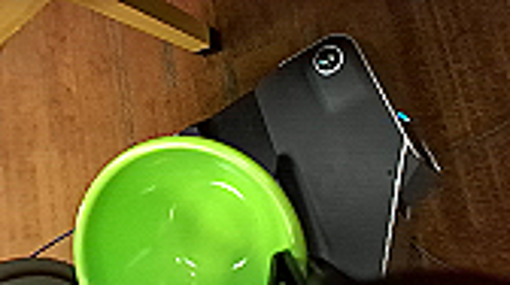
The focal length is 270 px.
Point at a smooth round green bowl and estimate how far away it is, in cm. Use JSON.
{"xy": [186, 219], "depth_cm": 16.7}
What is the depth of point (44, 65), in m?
1.650
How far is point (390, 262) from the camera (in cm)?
45.4
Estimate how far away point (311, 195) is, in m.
0.510
